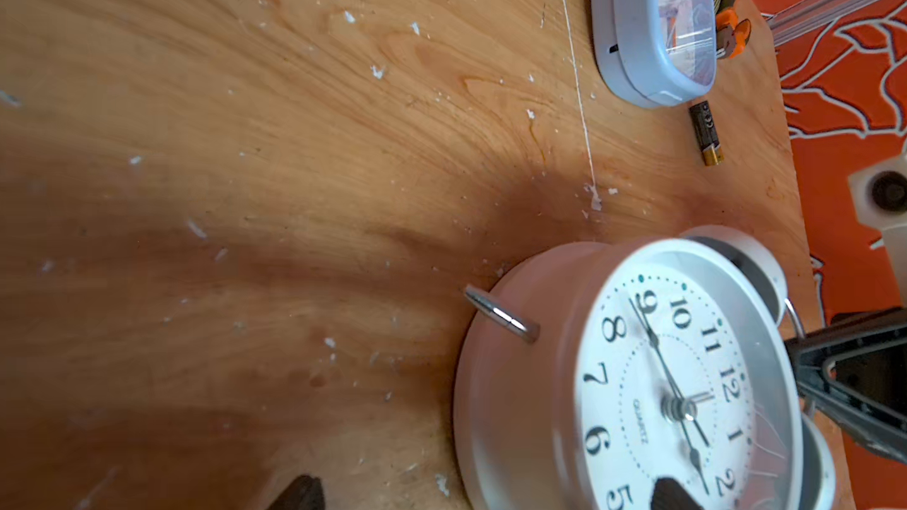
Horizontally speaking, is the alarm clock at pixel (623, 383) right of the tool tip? Yes
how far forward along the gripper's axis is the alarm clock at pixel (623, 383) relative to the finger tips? 1.5 in
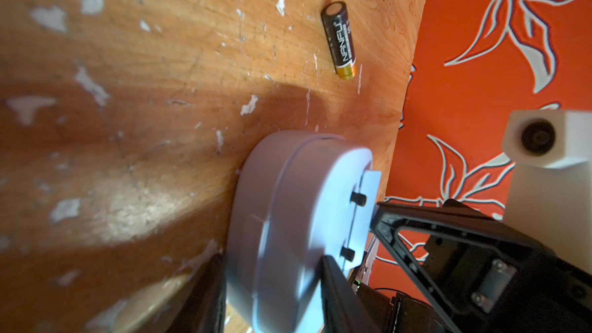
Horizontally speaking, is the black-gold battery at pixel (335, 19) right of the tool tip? Yes
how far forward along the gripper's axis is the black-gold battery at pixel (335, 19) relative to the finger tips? 3.1 in
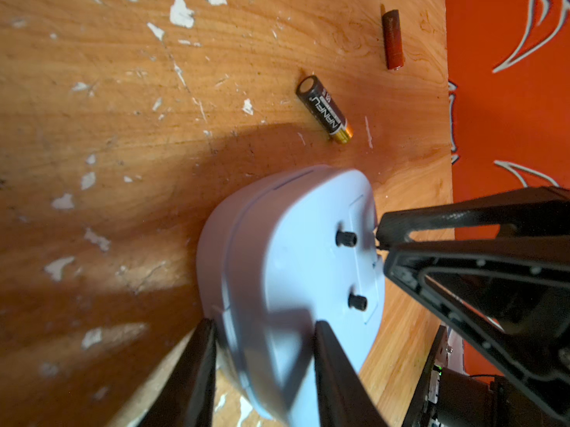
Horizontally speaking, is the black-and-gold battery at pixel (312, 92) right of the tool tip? Yes
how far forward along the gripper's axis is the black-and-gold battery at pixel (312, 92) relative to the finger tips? 3.5 in
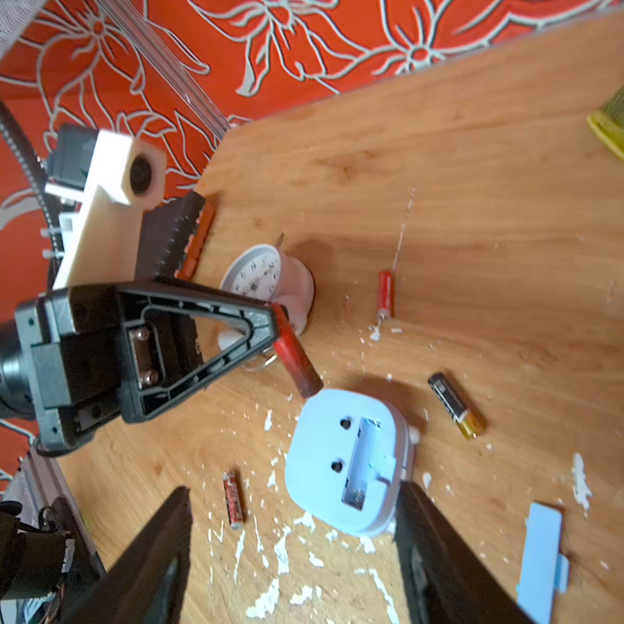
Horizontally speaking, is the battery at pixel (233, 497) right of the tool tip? No
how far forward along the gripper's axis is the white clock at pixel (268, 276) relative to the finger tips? 12.3 in
